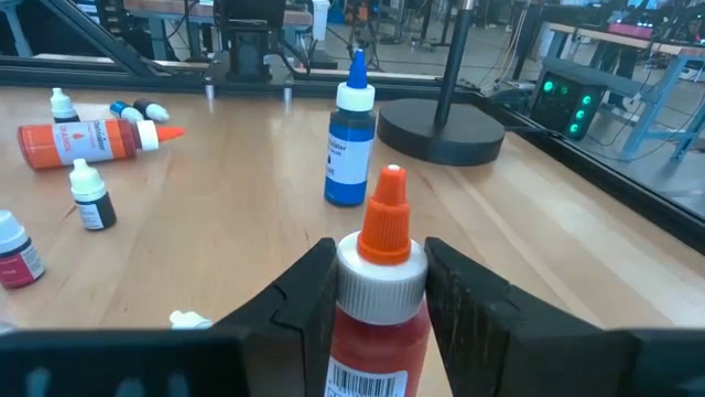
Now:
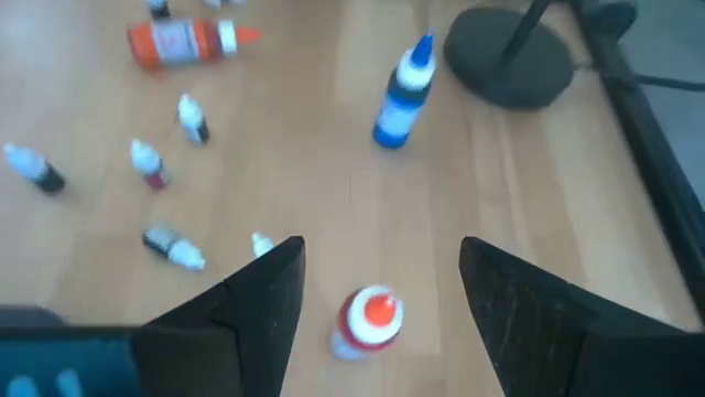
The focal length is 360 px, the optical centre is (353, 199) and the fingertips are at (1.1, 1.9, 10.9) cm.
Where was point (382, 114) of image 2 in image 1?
[330, 161]
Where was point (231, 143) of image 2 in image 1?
[148, 224]
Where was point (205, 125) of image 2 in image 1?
[109, 199]
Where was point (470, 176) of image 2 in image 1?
[449, 219]
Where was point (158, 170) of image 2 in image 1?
[18, 247]
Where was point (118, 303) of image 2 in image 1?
out of view
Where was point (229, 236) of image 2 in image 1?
[133, 323]
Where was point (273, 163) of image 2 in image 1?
[204, 236]
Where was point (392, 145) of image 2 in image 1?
[351, 203]
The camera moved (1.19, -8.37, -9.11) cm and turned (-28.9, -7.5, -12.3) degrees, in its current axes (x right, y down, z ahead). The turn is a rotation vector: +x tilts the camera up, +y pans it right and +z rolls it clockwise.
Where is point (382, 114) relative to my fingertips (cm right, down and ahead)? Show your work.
In image 1: (330, 161)
Lens distortion: small
With the camera's turn undone = (330, 161) rotated by (28.9, 7.5, 12.3) degrees = (411, -51)
Disparity in y = -51 - 114 = -165 px
Pixels from centre = -51 - 199 = -250 px
Depth = (focal length × move down - pixels from centre × move ahead) / disparity = (360 × (-8.37) - (-250) × (-9.11)) / (-165) = (-3013.2 - 2277.5) / (-165) = -5290.7 / (-165) = 32.1 cm
Right of the camera = (x - centre x) × depth / focal length = (382 - 353) × 32.1 / 360 = 2.6 cm
Down from the camera = (y - centre y) × depth / focal length = (114 - 199) × 32.1 / 360 = -7.6 cm
Offset = (right, down, depth) - fingertips = (2.6, -7.6, 32.1) - (1.1, 1.9, 10.9) = (1.5, -9.5, 21.2) cm
Between the fingers? no
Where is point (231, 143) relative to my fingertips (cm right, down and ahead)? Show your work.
In image 1: (148, 224)
Lens distortion: small
With the camera's turn undone = (148, 224) rotated by (28.9, 7.5, 12.3) degrees = (205, -7)
Disparity in y = -7 - 143 = -150 px
Pixels from centre = -7 - 199 = -206 px
Depth = (focal length × move down - pixels from centre × move ahead) / disparity = (360 × (-8.37) - (-206) × (-9.11)) / (-150) = (-3013.2 - 1876.66) / (-150) = -4889.86 / (-150) = 32.6 cm
Right of the camera = (x - centre x) × depth / focal length = (231 - 353) × 32.6 / 360 = -11.0 cm
Down from the camera = (y - centre y) × depth / focal length = (143 - 199) × 32.6 / 360 = -5.1 cm
Offset = (right, down, depth) - fingertips = (-11.0, -5.1, 32.6) - (1.1, 1.9, 10.9) = (-12.1, -7.0, 21.7) cm
Between the fingers? no
